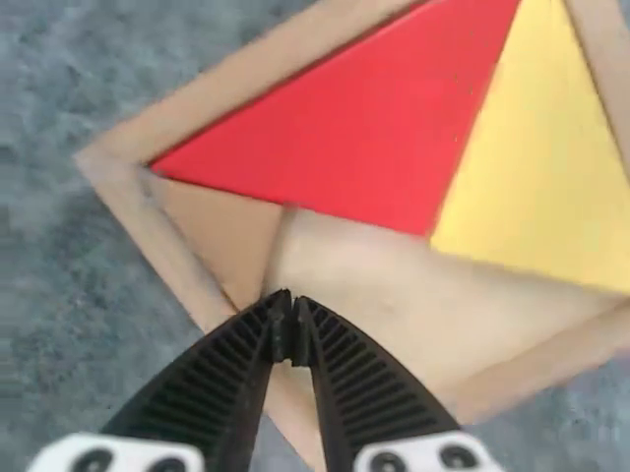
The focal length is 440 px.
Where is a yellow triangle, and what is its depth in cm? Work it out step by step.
Pixel: (532, 188)
Endpoints: (529, 270), (582, 55)
Span in pixels = sqrt((582 - 529)^2 + (270 - 55)^2) = 221 px
Actual span: about 5.8 cm
Distance = focal length * actual span / span in pixels = 440 * 5.8 / 221 = 11.5 cm
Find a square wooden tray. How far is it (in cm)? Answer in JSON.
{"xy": [168, 237], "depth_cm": 11.8}
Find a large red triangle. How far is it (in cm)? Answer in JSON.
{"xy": [364, 129], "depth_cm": 11.3}
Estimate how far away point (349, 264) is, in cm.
12.7
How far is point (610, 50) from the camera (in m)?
0.11
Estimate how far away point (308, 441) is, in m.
0.14
